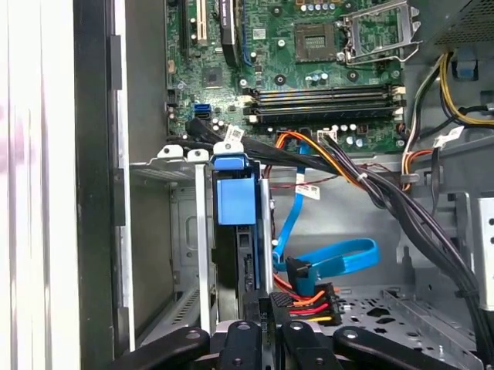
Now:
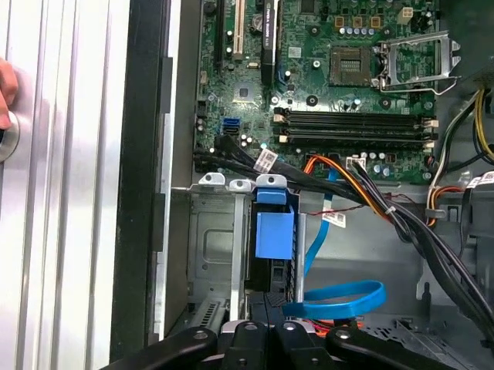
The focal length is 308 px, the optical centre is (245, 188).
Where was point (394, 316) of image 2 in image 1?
[381, 286]
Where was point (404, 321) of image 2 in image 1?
[392, 291]
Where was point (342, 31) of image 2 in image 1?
[303, 8]
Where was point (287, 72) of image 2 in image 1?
[252, 54]
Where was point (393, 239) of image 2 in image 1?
[373, 210]
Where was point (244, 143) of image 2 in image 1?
[216, 127]
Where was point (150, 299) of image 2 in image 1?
[116, 273]
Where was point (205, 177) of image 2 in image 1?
[164, 150]
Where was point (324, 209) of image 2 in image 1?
[297, 182]
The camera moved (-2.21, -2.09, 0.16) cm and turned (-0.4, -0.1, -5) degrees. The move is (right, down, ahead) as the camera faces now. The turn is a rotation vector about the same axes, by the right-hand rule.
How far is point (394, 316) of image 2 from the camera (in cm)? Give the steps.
Same point in image 1: (381, 286)
Lens distortion: small
Corrected for the turn = (381, 286) rotated by (0.4, 0.1, 5) degrees = (372, 295)
Shift in x = 372 − 394 = -22 px
Pixels from centre = 372 − 245 = 127 px
Depth = (focal length × move right − pixels from centre × move ahead) / shift = (308 × (-2.21) − 127 × 0.16) / (-22) = (-680.68 − 20.32) / (-22) = -701 / (-22) = 31.9 cm
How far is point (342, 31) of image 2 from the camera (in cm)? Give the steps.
Same point in image 1: (303, 8)
Lens distortion: small
Corrected for the turn = (303, 8) rotated by (0.4, 0.1, 5) degrees = (319, 11)
Shift in x = 319 − 342 = -23 px
Pixels from centre = 319 − 245 = 74 px
Depth = (focal length × move right − pixels from centre × move ahead) / shift = (308 × (-2.21) − 74 × 0.16) / (-23) = (-680.68 − 11.84) / (-23) = -692.52 / (-23) = 30.1 cm
